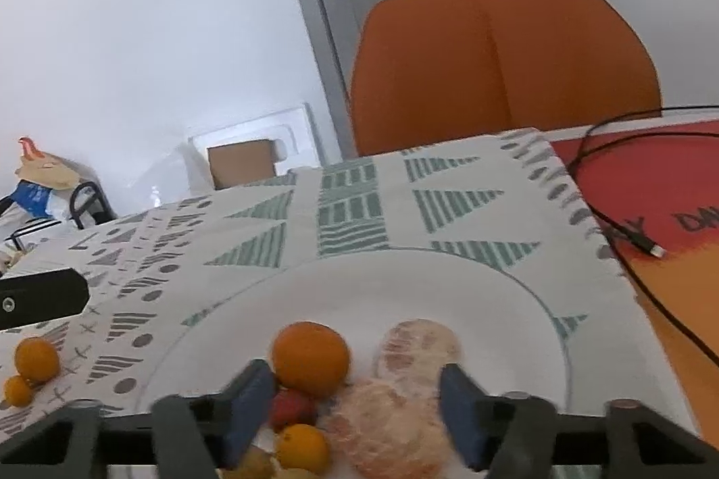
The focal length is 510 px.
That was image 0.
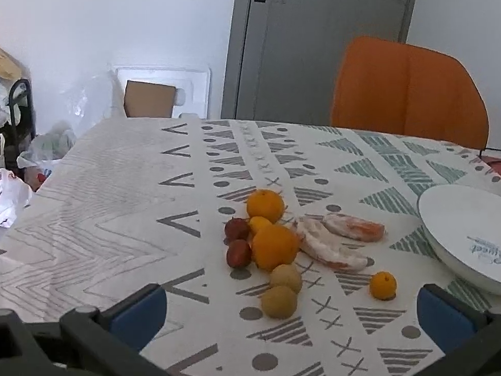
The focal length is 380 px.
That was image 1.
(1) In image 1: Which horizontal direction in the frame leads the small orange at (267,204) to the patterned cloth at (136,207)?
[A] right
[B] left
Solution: [B] left
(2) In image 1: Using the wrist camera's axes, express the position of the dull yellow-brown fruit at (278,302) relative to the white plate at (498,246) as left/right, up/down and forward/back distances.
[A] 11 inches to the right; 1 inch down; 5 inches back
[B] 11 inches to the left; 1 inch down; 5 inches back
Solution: [B] 11 inches to the left; 1 inch down; 5 inches back
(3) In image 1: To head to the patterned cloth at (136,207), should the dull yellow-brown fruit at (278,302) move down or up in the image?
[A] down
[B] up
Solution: [B] up
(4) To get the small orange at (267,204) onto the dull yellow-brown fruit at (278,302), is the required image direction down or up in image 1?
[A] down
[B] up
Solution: [A] down
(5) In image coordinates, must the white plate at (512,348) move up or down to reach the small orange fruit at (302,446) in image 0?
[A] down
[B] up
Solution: [A] down
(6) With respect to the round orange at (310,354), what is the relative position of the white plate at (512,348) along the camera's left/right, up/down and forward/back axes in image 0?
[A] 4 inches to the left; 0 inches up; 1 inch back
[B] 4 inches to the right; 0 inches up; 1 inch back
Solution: [B] 4 inches to the right; 0 inches up; 1 inch back
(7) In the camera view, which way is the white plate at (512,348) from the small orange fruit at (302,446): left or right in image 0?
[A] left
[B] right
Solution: [B] right
